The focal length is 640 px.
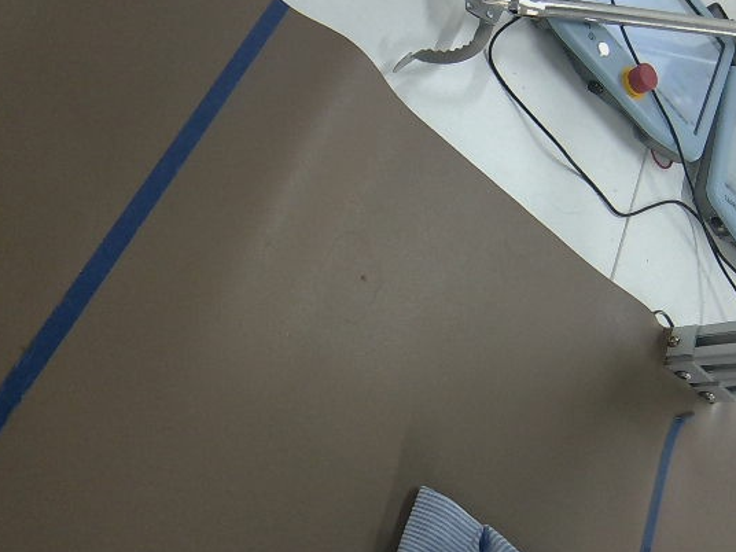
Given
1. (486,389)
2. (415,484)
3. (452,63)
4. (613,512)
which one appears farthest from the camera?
(452,63)

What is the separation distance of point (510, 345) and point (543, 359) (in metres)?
0.030

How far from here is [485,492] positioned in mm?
375

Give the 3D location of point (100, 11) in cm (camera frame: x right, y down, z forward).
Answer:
(-13.0, -12.9, 31.0)

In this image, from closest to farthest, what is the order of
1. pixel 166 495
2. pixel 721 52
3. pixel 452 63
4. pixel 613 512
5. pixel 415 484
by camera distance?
pixel 166 495 → pixel 415 484 → pixel 613 512 → pixel 452 63 → pixel 721 52

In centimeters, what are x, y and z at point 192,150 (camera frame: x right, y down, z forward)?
(-8.8, -6.3, 32.1)

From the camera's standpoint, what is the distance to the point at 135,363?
28.6 cm

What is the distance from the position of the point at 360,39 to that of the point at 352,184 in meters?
0.213

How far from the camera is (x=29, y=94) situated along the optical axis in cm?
28.5

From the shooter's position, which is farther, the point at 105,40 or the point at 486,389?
the point at 486,389

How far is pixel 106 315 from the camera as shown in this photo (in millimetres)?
284

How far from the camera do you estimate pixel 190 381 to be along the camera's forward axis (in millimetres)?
297

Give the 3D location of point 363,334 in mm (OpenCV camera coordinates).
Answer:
(-3, 32, 353)

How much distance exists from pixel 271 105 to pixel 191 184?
6.8 centimetres

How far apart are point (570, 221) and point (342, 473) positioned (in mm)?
390

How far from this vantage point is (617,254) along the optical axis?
25.55 inches

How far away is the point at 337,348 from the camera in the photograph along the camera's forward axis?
343 millimetres

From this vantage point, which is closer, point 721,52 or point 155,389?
point 155,389

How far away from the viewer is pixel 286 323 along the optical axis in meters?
0.330

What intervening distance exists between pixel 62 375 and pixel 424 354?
0.193 meters

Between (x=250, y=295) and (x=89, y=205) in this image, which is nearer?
(x=89, y=205)

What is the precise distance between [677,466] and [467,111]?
13.22 inches

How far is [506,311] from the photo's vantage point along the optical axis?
0.412m
